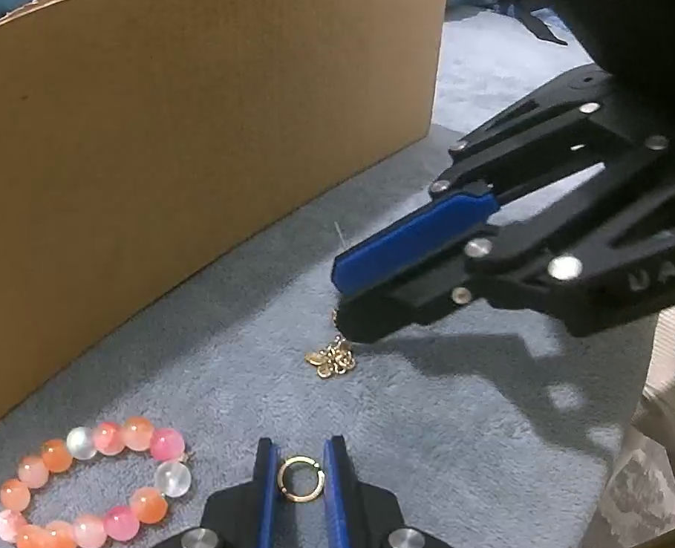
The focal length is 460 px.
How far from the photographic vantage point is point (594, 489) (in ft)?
0.368

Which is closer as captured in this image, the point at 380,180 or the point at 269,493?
the point at 269,493

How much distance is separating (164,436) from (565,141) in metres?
0.159

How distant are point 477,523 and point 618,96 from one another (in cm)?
14.1

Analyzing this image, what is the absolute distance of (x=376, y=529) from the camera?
0.081 m

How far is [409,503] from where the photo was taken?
0.352ft

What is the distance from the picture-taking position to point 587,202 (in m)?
0.101

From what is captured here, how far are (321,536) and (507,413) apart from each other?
68mm

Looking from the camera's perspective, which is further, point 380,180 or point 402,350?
point 380,180

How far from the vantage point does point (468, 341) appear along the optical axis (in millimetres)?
150

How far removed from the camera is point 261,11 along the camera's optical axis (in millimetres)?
131

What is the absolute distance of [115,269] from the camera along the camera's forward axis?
0.450ft

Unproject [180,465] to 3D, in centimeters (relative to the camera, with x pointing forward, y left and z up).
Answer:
(11.0, 4.2, -5.1)

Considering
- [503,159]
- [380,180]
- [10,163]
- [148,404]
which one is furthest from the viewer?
[380,180]

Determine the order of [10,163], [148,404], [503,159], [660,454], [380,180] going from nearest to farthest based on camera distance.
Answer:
1. [10,163]
2. [148,404]
3. [503,159]
4. [380,180]
5. [660,454]

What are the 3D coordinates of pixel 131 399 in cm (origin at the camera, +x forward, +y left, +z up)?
(12.8, 6.4, -3.8)

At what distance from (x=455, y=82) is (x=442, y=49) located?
11.8cm

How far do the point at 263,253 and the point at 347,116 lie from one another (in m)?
0.073

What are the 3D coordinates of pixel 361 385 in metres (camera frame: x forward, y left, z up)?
(0.136, -0.007, -0.033)

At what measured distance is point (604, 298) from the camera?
86 mm

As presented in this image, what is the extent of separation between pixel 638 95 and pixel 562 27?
0.748m

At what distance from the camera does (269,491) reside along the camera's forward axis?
0.305 feet

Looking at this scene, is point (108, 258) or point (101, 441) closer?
point (101, 441)
